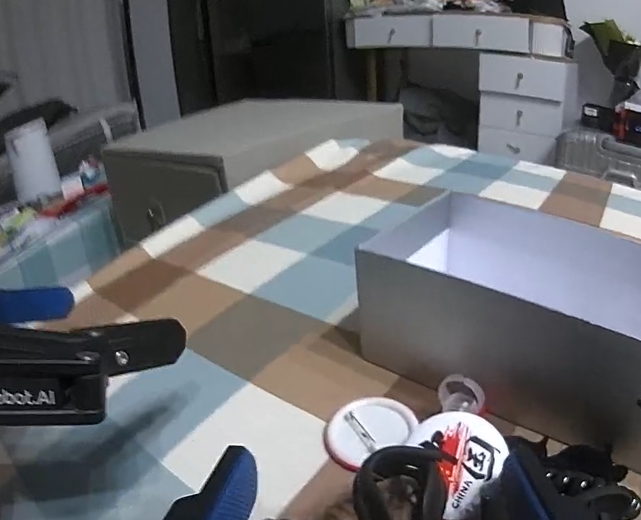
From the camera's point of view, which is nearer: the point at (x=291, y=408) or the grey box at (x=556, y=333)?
Weighing the point at (x=291, y=408) against the grey box at (x=556, y=333) for camera distance, the nearer is the grey box at (x=556, y=333).
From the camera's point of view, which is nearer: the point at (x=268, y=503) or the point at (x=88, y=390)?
Weighing the point at (x=268, y=503) against the point at (x=88, y=390) for camera distance, the nearer is the point at (x=88, y=390).
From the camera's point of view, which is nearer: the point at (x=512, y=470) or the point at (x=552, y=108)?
Weighing the point at (x=512, y=470) against the point at (x=552, y=108) for camera distance, the nearer is the point at (x=512, y=470).
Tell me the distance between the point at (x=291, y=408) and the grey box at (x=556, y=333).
As the crow flies, the point at (x=291, y=408) to the grey box at (x=556, y=333) is 12.6 centimetres.
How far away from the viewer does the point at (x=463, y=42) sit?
From where the picture was taken, the point at (x=463, y=42) is about 154.8 centimetres away.
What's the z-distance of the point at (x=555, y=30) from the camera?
From where the picture was taken, the point at (x=555, y=30) is about 136.6 centimetres away.
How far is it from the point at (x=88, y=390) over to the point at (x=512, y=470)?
A string stretched from the point at (x=88, y=390) to the point at (x=512, y=470) would measure 11.4 centimetres.
